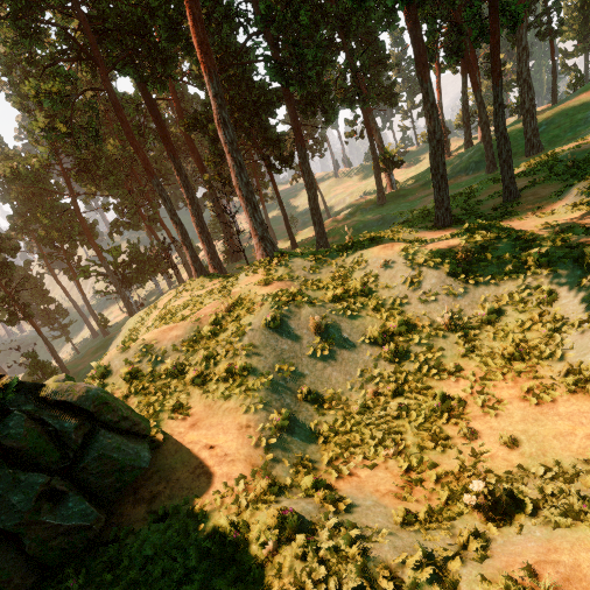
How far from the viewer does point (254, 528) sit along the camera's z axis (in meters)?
6.77

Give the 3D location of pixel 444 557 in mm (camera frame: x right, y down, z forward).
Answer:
(2328, 4108, 5603)

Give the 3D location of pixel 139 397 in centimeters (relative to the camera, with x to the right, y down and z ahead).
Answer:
(-506, 333, 1179)

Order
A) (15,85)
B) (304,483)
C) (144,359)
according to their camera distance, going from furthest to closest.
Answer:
(15,85) > (144,359) > (304,483)

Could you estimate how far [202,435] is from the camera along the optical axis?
9.83 meters

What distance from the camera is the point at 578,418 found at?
7916mm

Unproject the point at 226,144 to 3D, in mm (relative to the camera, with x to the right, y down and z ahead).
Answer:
(-2921, -6343, 16232)

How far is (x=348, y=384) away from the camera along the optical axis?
11570mm

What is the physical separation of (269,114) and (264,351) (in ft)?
104

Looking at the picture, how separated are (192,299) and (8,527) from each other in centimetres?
1257

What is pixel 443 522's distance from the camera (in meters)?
6.51

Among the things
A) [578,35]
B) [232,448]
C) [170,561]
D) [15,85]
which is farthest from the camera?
[578,35]

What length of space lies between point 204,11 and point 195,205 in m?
17.1

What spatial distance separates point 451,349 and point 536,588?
7401mm

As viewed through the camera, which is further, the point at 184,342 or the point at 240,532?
the point at 184,342

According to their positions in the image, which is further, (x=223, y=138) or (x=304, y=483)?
(x=223, y=138)

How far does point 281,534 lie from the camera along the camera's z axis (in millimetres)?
6149

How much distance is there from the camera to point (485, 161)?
1499 inches

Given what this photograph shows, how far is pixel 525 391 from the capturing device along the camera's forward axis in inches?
359

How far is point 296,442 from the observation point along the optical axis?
9.59 m

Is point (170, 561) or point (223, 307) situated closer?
point (170, 561)

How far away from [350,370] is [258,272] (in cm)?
701

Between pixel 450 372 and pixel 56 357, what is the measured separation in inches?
1955
